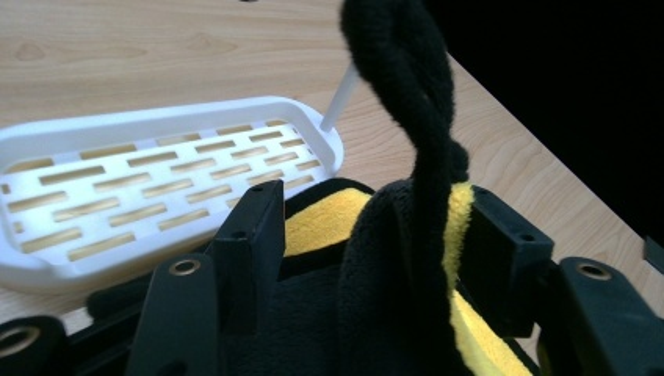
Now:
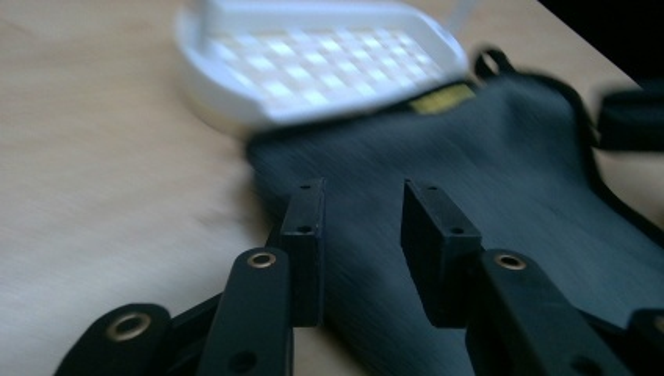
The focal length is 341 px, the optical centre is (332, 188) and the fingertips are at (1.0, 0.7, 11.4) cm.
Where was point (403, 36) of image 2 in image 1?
[287, 131]
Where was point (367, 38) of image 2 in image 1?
[239, 139]
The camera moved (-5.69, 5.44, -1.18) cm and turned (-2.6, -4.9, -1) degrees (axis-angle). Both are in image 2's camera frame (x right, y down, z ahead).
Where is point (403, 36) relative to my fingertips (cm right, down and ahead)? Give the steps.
Same point in image 1: (287, 131)
Lens distortion: small
With the camera's turn undone = (287, 131) rotated by (2.6, 4.9, 1) degrees = (317, 115)
Shift in x = 317 - 403 = -86 px
Pixels from centre = 317 - 332 = -15 px
Depth = (focal length * move right - pixels from centre * move ahead) / shift = (341 * (-5.69) - (-15) * (-1.18)) / (-86) = (-1940.29 - 17.7) / (-86) = -1957.99 / (-86) = 22.8 cm
Right of the camera = (x - centre x) * depth / focal length = (403 - 332) * 22.8 / 341 = 4.7 cm
Down from the camera = (y - centre y) * depth / focal length = (36 - 188) * 22.8 / 341 = -10.2 cm
Offset = (right, down, depth) - fingertips = (4.7, -10.2, 22.8) - (1.0, 0.7, 11.4) = (3.7, -10.9, 11.4) cm
Would closing now pinch that exact spot? no
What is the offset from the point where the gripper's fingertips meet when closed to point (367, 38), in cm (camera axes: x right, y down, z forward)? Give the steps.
Same point in image 1: (239, 139)
Lens distortion: small
With the camera's turn undone = (239, 139) rotated by (2.6, 4.9, 1) degrees = (270, 123)
Shift in x = 270 - 367 = -97 px
Pixels from centre = 270 - 332 = -62 px
Depth = (focal length * move right - pixels from centre * move ahead) / shift = (341 * (-5.69) - (-62) * (-1.18)) / (-97) = (-1940.29 - 73.16) / (-97) = -2013.45 / (-97) = 20.8 cm
Right of the camera = (x - centre x) * depth / focal length = (367 - 332) * 20.8 / 341 = 2.1 cm
Down from the camera = (y - centre y) * depth / focal length = (38 - 188) * 20.8 / 341 = -9.1 cm
Offset = (right, down, depth) - fingertips = (2.1, -9.1, 20.8) - (1.0, 0.7, 11.4) = (1.1, -9.8, 9.4) cm
Would closing now pinch that exact spot? no
